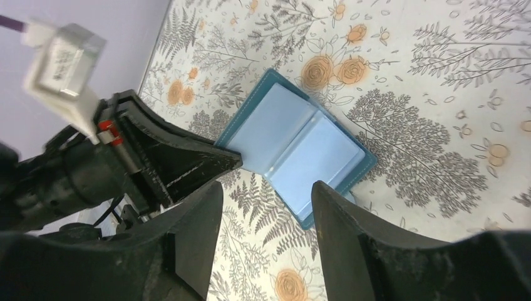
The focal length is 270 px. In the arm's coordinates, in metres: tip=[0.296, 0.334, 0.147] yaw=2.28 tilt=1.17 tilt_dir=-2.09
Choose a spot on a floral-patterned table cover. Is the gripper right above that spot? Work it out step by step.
Floral-patterned table cover: pixel (414, 67)
Where the gripper would land: (359, 192)
Gap right in the image ≈ 0.056 m
Gap up in the image ≈ 0.109 m
Image right, in the arm's axes = (cos(yaw), sin(yaw)) = (cos(2.28), sin(2.28)) = (-0.651, 0.759)
Image up, in the arm's axes = (-sin(yaw), cos(yaw)) = (-0.759, -0.651)
Move = gap right * image right + gap up * image up = 0.056 * (-0.651, 0.759) + 0.109 * (-0.759, -0.651) = (-0.119, -0.028) m
New position = tip + move = (0.296, 0.334) + (-0.119, -0.028) = (0.177, 0.306) m
Distance to move = sqrt((-0.119)^2 + (-0.028)^2) = 0.122 m
Lined up (within 0.02 m)? 0.122 >= 0.02, so no
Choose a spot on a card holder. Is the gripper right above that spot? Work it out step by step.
Card holder: pixel (295, 147)
Where the gripper would land: (359, 192)
Gap right in the image ≈ -0.063 m
Gap up in the image ≈ 0.050 m
Image right, in the arm's axes = (cos(yaw), sin(yaw)) = (cos(2.28), sin(2.28)) = (-0.651, 0.759)
Image up, in the arm's axes = (-sin(yaw), cos(yaw)) = (-0.759, -0.651)
Move = gap right * image right + gap up * image up = -0.063 * (-0.651, 0.759) + 0.050 * (-0.759, -0.651) = (0.003, -0.080) m
New position = tip + move = (0.296, 0.334) + (0.003, -0.080) = (0.299, 0.254) m
Distance to move = sqrt(0.003^2 + (-0.080)^2) = 0.080 m
Lined up (within 0.02 m)? 0.080 >= 0.02, so no
